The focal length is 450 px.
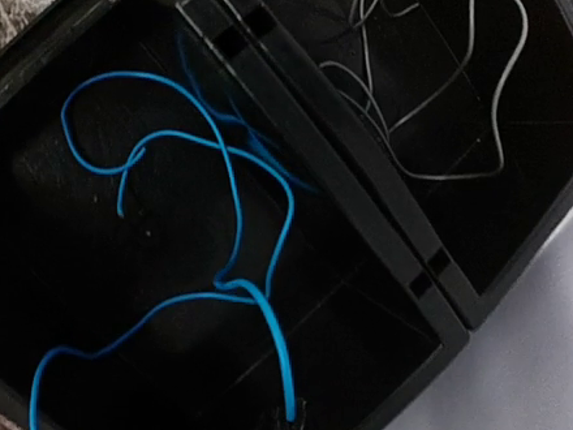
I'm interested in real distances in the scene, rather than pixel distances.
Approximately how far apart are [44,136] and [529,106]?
21.7 cm

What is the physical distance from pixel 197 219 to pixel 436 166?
12.1 cm

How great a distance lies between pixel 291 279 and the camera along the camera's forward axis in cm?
20.2

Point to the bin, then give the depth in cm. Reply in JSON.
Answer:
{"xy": [404, 257], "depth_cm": 12.8}

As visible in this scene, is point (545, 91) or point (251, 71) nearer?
point (251, 71)

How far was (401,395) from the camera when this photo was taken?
0.137m

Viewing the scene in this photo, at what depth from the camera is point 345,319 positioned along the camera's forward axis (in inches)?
7.36

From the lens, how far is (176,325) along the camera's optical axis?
0.189m

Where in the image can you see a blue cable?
(280, 342)

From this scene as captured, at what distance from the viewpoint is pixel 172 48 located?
0.168 meters

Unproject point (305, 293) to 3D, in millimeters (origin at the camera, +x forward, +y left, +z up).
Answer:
(206, -9, -37)

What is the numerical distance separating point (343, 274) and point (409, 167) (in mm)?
61

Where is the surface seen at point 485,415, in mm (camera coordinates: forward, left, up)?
(229, -117, -119)

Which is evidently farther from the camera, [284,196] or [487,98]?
[487,98]

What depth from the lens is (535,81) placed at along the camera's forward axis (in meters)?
0.174

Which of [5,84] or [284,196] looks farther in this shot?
[284,196]

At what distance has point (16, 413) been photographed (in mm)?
100

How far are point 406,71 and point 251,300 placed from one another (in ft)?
0.428

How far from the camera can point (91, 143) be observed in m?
0.167
